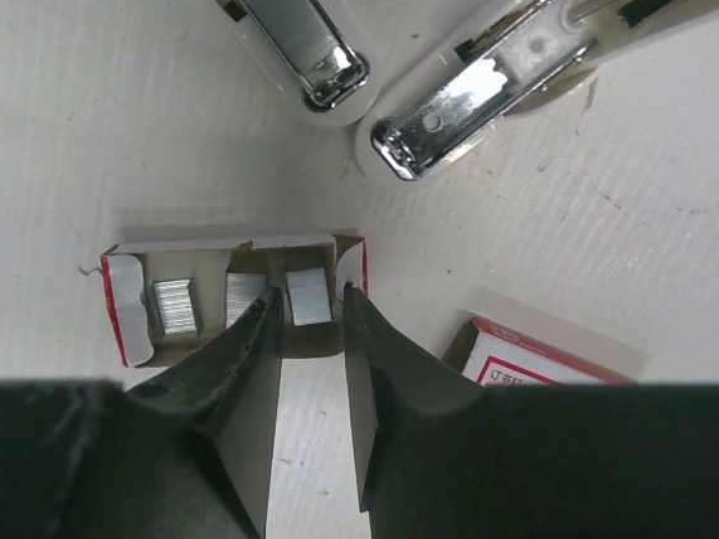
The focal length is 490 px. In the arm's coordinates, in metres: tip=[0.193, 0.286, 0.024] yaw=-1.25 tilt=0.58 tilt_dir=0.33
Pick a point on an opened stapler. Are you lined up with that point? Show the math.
Opened stapler: pixel (291, 23)
Spot straight below the gripper: (313, 298)
Gap right in the image: about -0.005 m
Gap up in the image: about 0.076 m
Image right, in the arm's axes = (cos(yaw), sin(yaw)) = (cos(-1.25), sin(-1.25)) = (0.315, -0.949)
Image up, in the arm's axes = (-sin(yaw), cos(yaw)) = (0.949, 0.315)
Move = gap right * image right + gap up * image up = -0.005 * (0.315, -0.949) + 0.076 * (0.949, 0.315) = (0.071, 0.029) m
Goal = tip + move = (0.193, 0.286) + (0.071, 0.029) = (0.264, 0.315) m
Length of the move = sqrt(0.071^2 + 0.029^2) = 0.077 m
Lined up (within 0.02 m)? 0.077 >= 0.02, so no
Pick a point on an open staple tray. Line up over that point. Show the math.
Open staple tray: pixel (130, 312)
Spot straight below the gripper: (313, 298)
Gap right in the image: about -0.056 m
Gap up in the image: about -0.004 m
Image right, in the arm's axes = (cos(yaw), sin(yaw)) = (cos(-1.25), sin(-1.25)) = (0.315, -0.949)
Image up, in the arm's axes = (-sin(yaw), cos(yaw)) = (0.949, 0.315)
Move = gap right * image right + gap up * image up = -0.056 * (0.315, -0.949) + (-0.004) * (0.949, 0.315) = (-0.021, 0.052) m
Goal = tip + move = (0.193, 0.286) + (-0.021, 0.052) = (0.172, 0.338) m
Length of the move = sqrt((-0.021)^2 + 0.052^2) = 0.056 m
Lined up already (within 0.02 m)? 0.056 >= 0.02, so no
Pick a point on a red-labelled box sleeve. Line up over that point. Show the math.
Red-labelled box sleeve: pixel (543, 362)
Spot straight below the gripper: (313, 298)
Gap right in the image: about 0.071 m
Gap up in the image: about -0.020 m
Image right, in the arm's axes = (cos(yaw), sin(yaw)) = (cos(-1.25), sin(-1.25)) = (0.315, -0.949)
Image up, in the arm's axes = (-sin(yaw), cos(yaw)) = (0.949, 0.315)
Move = gap right * image right + gap up * image up = 0.071 * (0.315, -0.949) + (-0.020) * (0.949, 0.315) = (0.003, -0.074) m
Goal = tip + move = (0.193, 0.286) + (0.003, -0.074) = (0.196, 0.212) m
Length of the move = sqrt(0.003^2 + (-0.074)^2) = 0.074 m
Lined up already (within 0.02 m)? 0.074 >= 0.02, so no
